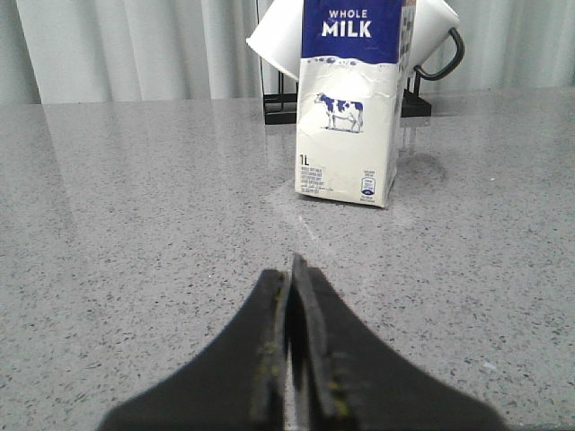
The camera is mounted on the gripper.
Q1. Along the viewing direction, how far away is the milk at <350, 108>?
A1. The depth is 318 mm.

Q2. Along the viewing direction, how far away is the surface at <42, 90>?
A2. The depth is 746 mm.

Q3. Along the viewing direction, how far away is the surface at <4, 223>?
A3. The depth is 348 mm.

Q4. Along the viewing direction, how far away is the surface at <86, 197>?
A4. The depth is 386 mm.

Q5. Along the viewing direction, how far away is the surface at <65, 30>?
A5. The depth is 705 mm.

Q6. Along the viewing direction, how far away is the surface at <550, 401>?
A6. The depth is 181 mm.

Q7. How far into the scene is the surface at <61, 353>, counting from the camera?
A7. Estimated at 216 mm.

